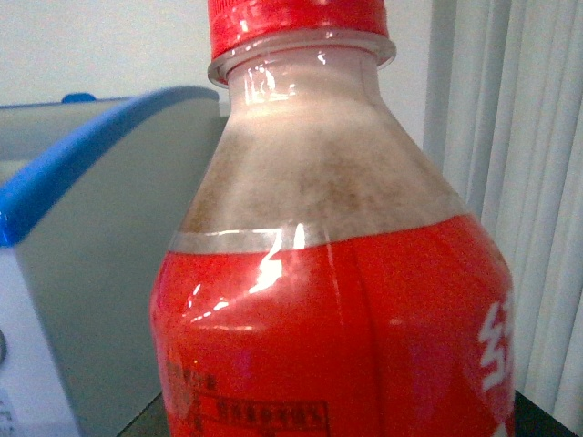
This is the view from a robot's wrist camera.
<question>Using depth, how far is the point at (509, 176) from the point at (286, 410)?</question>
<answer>Estimated: 57.5 cm.</answer>
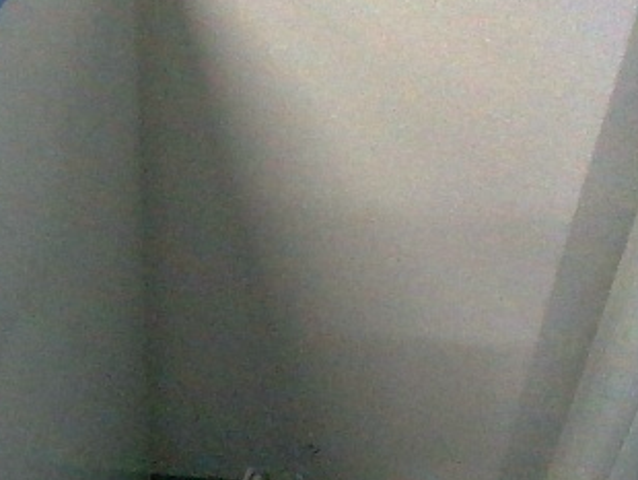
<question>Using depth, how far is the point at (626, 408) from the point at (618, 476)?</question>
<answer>Estimated: 5.7 cm.</answer>
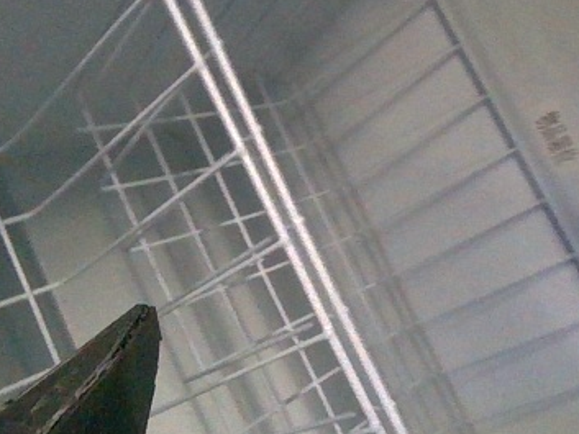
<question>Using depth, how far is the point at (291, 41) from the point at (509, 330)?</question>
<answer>Estimated: 27.0 cm.</answer>
